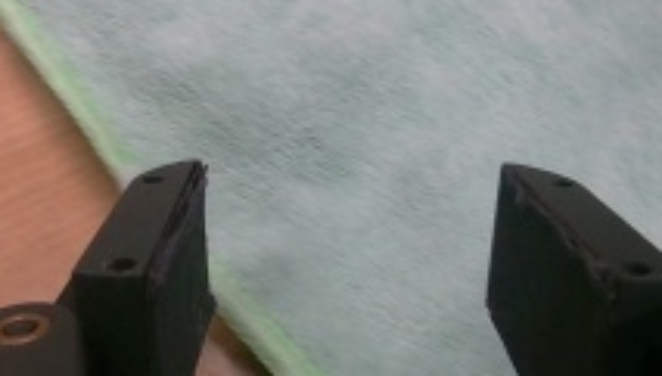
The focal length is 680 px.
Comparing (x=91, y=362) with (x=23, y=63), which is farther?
(x=23, y=63)

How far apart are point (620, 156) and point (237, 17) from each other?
95mm

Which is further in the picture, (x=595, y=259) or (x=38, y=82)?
(x=38, y=82)

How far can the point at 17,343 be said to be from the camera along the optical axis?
0.07 m

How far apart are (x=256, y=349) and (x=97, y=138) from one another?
2.19 inches

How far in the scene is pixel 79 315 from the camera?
0.07 metres

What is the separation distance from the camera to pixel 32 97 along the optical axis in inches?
5.69

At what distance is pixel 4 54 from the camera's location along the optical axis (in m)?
0.15

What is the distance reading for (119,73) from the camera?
0.495 feet

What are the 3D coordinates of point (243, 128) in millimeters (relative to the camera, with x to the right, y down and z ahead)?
(-19, -13, 147)

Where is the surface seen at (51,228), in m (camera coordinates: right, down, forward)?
(-0.055, 0.008, 0.130)

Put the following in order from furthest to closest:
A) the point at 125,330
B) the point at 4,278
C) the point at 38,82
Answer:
the point at 38,82 → the point at 4,278 → the point at 125,330

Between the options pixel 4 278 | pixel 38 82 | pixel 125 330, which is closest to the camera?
pixel 125 330

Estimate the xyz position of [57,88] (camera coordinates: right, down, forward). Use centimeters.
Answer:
(-6.0, -2.2, 14.6)

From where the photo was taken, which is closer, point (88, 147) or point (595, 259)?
point (595, 259)

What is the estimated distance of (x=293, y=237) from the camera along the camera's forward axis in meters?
0.14

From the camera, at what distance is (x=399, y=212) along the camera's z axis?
142 millimetres

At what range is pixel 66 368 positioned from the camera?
0.06m

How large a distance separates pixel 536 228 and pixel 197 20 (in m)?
0.11

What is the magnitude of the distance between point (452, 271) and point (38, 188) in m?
0.09

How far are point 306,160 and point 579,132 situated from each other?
65mm

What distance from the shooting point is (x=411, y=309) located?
13.1 cm

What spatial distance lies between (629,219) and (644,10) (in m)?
0.07
